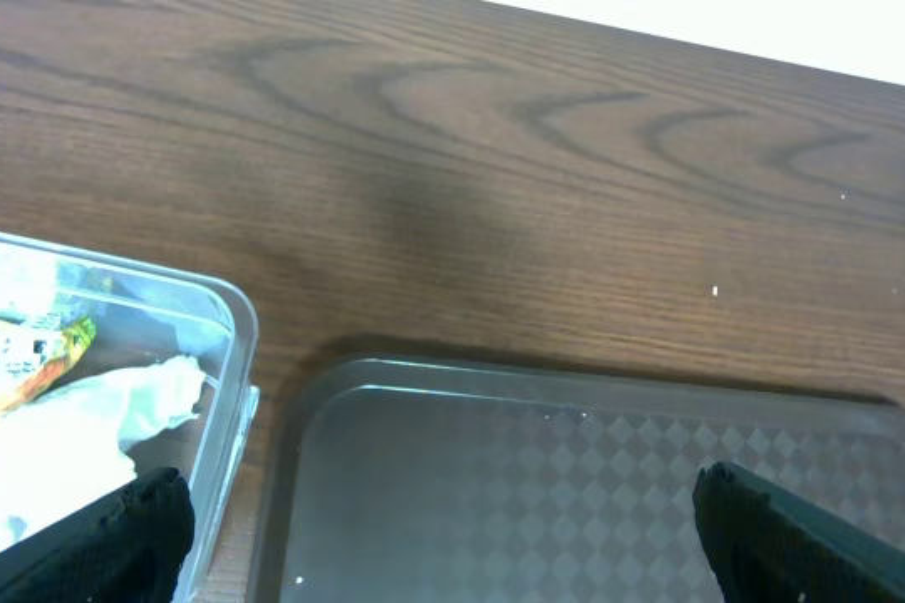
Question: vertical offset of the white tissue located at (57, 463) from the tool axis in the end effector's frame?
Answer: 89mm down

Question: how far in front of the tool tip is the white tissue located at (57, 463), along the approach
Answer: about 103mm

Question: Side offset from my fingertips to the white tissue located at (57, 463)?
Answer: 161mm to the left

